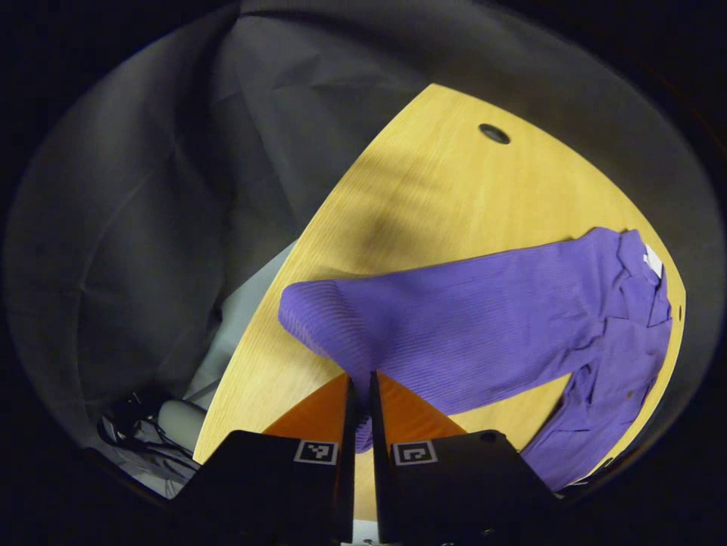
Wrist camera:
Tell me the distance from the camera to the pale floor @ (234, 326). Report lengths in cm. 90.0 cm.
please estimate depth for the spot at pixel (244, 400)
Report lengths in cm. 17.6 cm.
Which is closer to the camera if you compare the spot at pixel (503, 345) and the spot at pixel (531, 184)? The spot at pixel (503, 345).
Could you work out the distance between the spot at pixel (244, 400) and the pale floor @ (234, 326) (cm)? 85.3 cm.
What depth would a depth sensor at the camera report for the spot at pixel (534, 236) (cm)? 24.5 cm.
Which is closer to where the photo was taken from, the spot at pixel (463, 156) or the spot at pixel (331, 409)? The spot at pixel (331, 409).
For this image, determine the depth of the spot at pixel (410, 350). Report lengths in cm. 18.4 cm.
